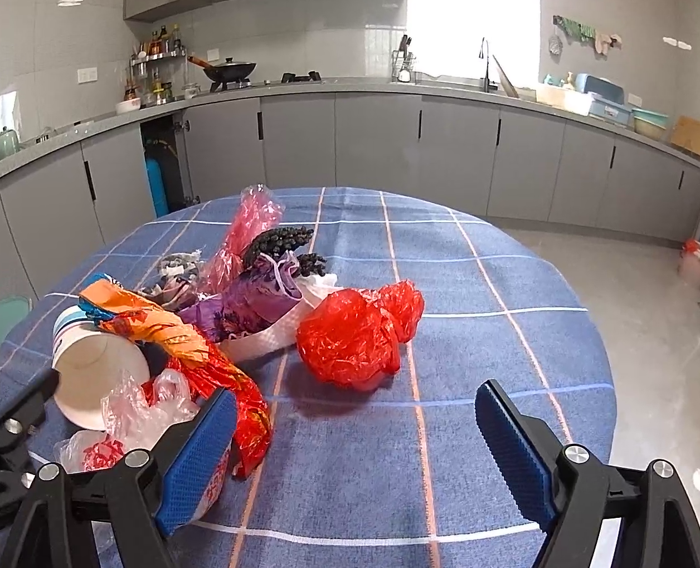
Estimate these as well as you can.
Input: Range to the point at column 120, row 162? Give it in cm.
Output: approximately 110.6 cm
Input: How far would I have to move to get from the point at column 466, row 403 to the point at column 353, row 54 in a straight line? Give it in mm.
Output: approximately 2296 mm
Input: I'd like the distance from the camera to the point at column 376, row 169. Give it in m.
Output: approximately 1.762 m
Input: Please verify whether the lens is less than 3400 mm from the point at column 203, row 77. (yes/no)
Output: yes
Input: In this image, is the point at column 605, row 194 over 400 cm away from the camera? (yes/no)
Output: no
